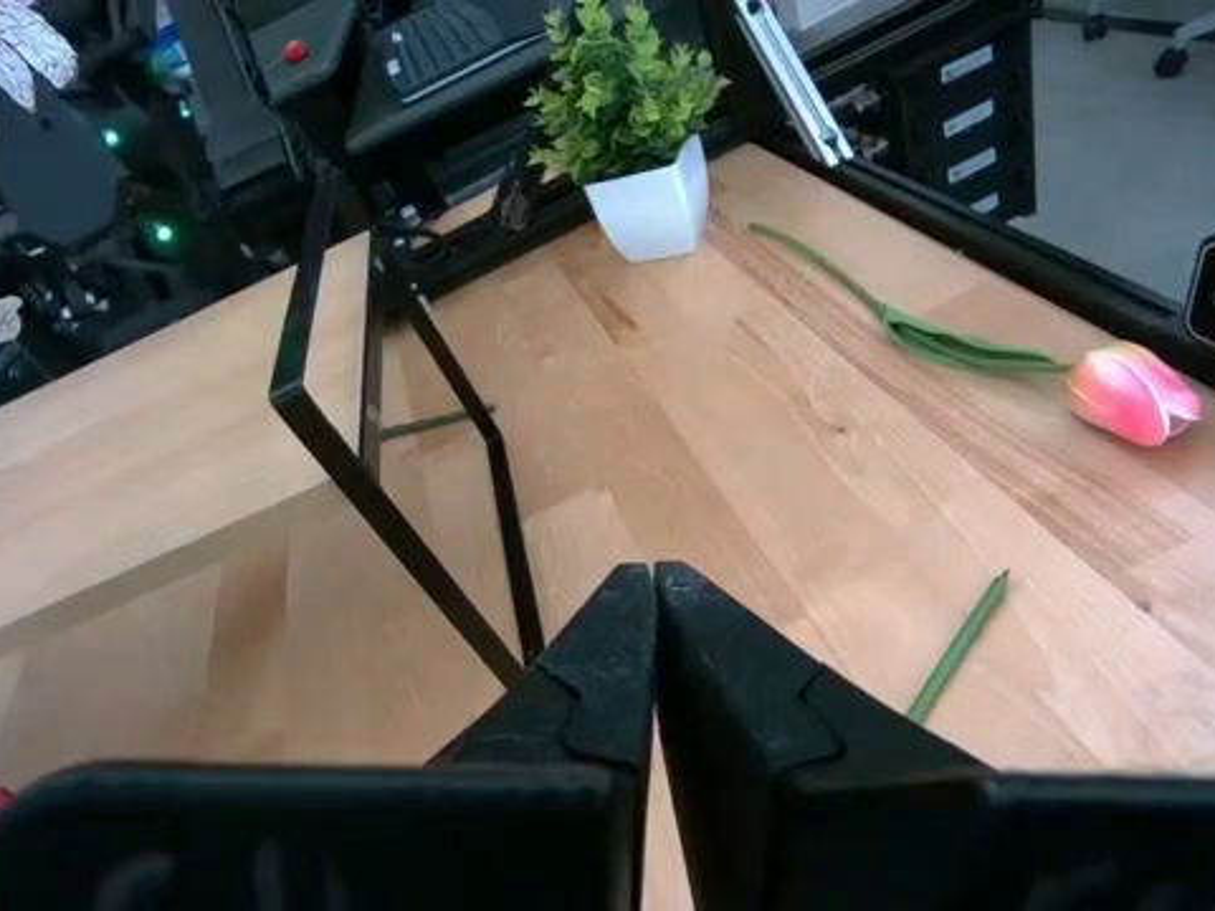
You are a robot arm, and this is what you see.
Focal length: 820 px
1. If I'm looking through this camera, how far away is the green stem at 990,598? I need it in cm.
Around 29.8 cm.
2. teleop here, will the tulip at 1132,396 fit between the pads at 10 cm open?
Yep.
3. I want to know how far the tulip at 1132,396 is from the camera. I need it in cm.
Around 30.9 cm.
